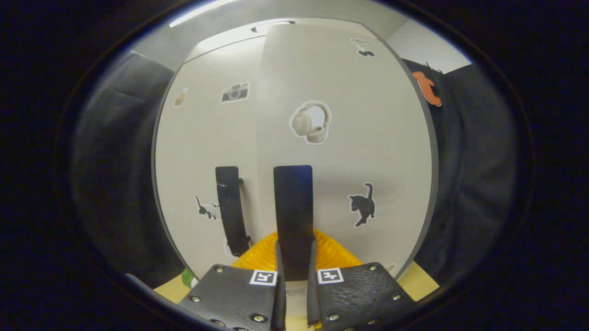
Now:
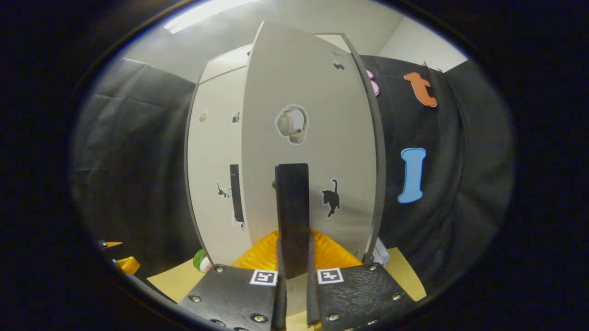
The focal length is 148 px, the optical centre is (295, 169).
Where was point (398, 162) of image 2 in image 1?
hidden
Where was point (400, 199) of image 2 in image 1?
hidden
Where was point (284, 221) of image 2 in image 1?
moved
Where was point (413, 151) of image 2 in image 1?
hidden
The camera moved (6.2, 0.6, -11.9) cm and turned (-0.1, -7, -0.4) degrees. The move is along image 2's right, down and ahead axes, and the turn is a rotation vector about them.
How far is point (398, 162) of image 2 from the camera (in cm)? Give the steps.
In image 1: hidden, so can't triangulate
Depth ≈ 56.4 cm
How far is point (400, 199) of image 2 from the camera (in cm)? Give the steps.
In image 1: hidden, so can't triangulate
Depth ≈ 57.9 cm
